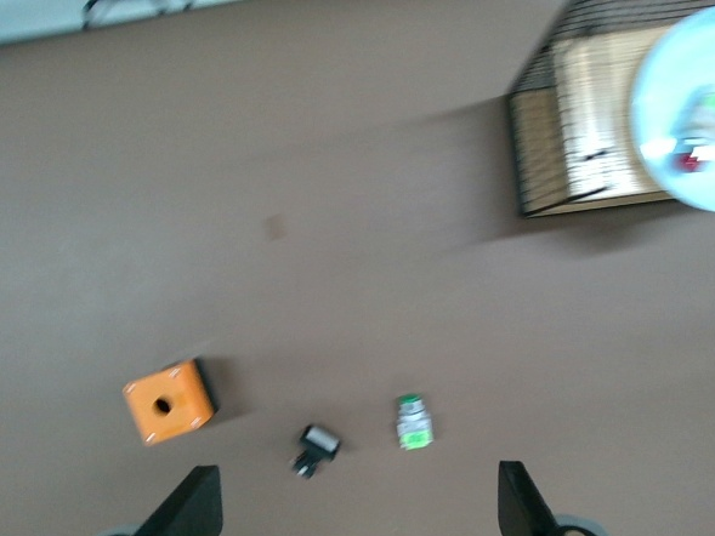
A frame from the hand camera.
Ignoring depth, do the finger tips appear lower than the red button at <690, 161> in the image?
Yes.
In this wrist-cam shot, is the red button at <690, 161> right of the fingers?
Yes.
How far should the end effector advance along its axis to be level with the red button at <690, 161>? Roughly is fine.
Along where the gripper points, the separation between its tips and the red button at <690, 161> is 28 cm.
